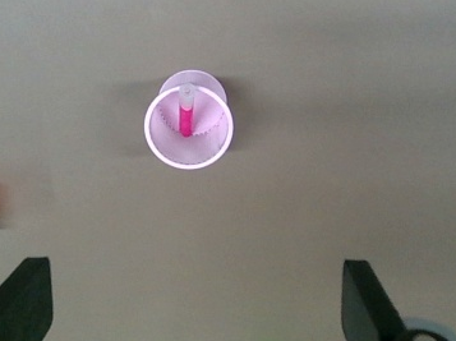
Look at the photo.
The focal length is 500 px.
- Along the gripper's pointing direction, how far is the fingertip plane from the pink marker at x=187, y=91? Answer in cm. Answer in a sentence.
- Projected onto the approach axis, the distance from the fingertips to the pink marker at x=187, y=91 comes to 33.6 cm.
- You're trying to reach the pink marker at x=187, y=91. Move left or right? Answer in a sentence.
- To center on the pink marker at x=187, y=91, the arm must translate left.
